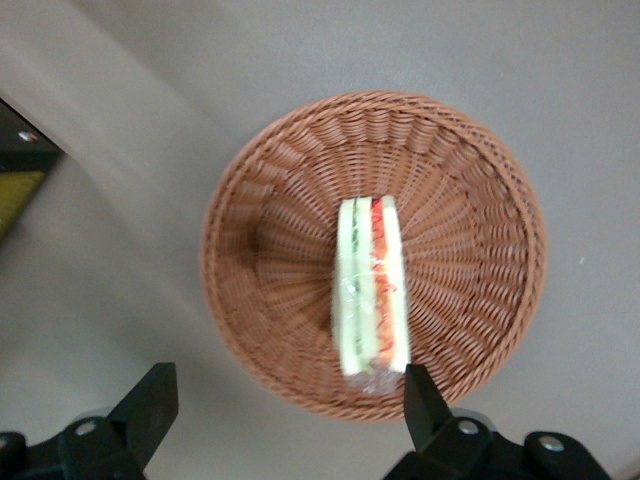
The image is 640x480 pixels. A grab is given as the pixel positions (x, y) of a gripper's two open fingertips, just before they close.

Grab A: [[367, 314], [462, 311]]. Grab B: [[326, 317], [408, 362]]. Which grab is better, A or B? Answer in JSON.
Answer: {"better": "B", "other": "finger_hits_object"}

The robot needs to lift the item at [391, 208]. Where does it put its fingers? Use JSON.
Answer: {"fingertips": [[320, 324], [426, 316]]}

